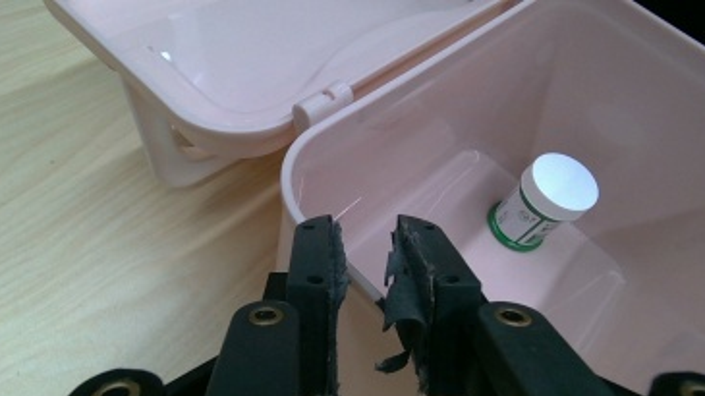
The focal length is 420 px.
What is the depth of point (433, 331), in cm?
7.8
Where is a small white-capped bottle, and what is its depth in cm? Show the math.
Position in the image: (553, 196)
Endpoints: (504, 242), (581, 164)
Apparent size = sqrt((581 - 504)^2 + (242 - 164)^2) = 110 px
Actual size ≈ 6.4 cm
Distance = focal length * actual size / apparent size = 420 * 6.4 / 110 = 24.4 cm
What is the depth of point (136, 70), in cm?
14.4
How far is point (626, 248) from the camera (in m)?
0.270
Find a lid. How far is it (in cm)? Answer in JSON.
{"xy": [223, 60], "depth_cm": 18.7}
